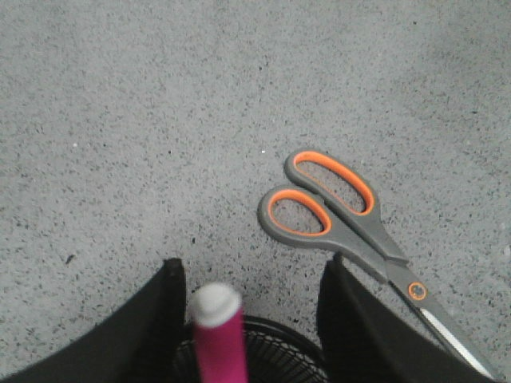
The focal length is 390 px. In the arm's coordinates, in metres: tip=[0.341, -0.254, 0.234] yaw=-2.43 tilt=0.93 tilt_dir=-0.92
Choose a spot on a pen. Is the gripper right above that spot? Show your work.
Pen: pixel (217, 336)
Spot straight below the gripper: (249, 302)
Gap right in the image ≈ -0.010 m
Gap up in the image ≈ -0.011 m
Image right, in the arm's axes = (cos(yaw), sin(yaw)) = (cos(-2.43), sin(-2.43)) = (-0.757, -0.653)
Image up, in the arm's axes = (-sin(yaw), cos(yaw)) = (0.653, -0.757)
Move = gap right · image right + gap up · image up = -0.010 · (-0.757, -0.653) + (-0.011) · (0.653, -0.757) = (0.000, 0.015) m
Goal = tip + move = (0.341, -0.254) + (0.000, 0.015) = (0.341, -0.239) m
Distance to move = √(0.000² + 0.015²) = 0.015 m
Lined up (within 0.02 m)? 0.015 < 0.02, so yes
